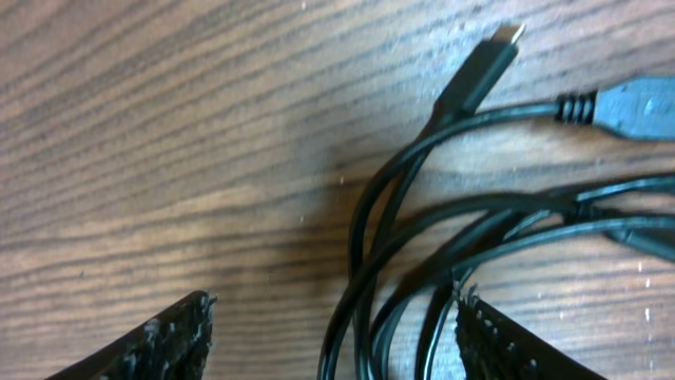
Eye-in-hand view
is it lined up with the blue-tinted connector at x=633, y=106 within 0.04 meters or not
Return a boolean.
false
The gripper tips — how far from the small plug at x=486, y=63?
Measured from the fingertips, the small plug at x=486, y=63 is 0.086 meters away.
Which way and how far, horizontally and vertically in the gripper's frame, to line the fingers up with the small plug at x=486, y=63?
To center the small plug at x=486, y=63 on the tool axis, the gripper moves 0.046 meters right and 0.061 meters up.
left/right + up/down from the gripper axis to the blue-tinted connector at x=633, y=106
To center the blue-tinted connector at x=633, y=106 on the tool axis, the gripper moves 0.086 meters right and 0.051 meters up.
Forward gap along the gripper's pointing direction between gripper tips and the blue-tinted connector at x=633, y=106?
The along-axis distance from the fingertips to the blue-tinted connector at x=633, y=106 works out to 0.028 meters.
